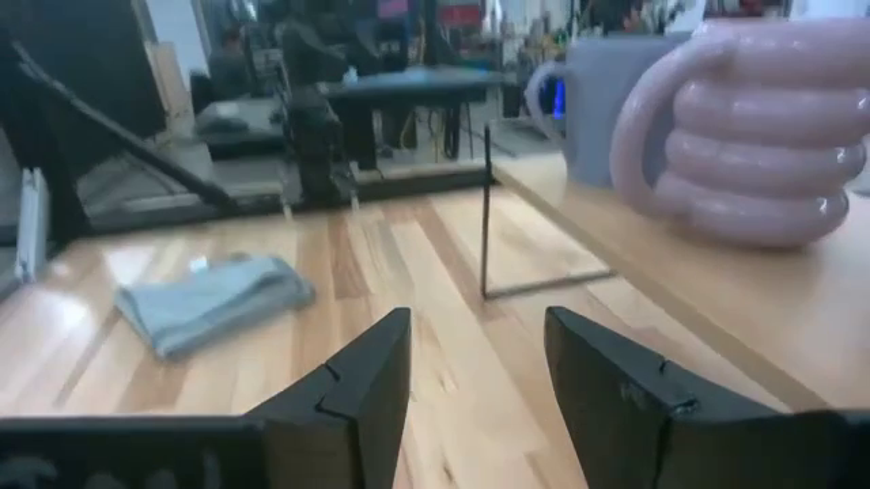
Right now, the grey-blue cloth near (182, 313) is 42.0 cm from the gripper tips.
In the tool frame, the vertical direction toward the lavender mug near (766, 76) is up.
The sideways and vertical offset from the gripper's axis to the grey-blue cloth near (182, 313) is 26.1 cm left and 15.9 cm down.
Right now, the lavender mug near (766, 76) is 18.5 cm from the gripper tips.
